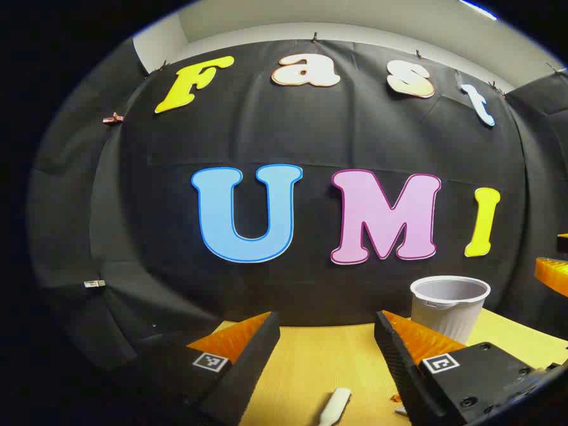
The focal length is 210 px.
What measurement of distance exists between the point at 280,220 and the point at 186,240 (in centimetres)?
29.6

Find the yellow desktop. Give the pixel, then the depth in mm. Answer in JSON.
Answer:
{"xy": [312, 364], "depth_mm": 388}

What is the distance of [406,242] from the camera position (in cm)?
48.7

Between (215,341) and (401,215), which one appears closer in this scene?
(215,341)

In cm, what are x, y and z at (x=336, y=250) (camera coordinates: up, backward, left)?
(-11.4, -51.6, -13.6)

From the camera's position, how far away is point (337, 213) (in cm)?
51.2

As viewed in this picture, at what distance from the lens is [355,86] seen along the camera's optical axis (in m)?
0.478

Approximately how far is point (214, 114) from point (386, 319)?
664 millimetres

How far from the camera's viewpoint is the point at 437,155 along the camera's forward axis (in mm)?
459

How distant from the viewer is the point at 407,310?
1.677 ft

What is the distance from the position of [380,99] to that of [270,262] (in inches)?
24.81

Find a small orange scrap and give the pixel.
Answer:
(395, 398)

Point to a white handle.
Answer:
(331, 409)

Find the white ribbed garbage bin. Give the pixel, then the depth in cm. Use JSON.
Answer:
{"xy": [449, 305], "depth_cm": 26.8}

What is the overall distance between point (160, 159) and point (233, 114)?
0.277 meters

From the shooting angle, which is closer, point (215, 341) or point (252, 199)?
point (215, 341)

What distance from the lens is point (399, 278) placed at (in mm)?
502

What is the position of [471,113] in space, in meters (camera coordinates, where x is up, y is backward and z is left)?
(0.456, -0.425, -0.666)

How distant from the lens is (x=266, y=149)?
51.7 cm

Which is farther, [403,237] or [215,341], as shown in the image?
[403,237]

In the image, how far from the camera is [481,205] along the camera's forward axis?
446 millimetres
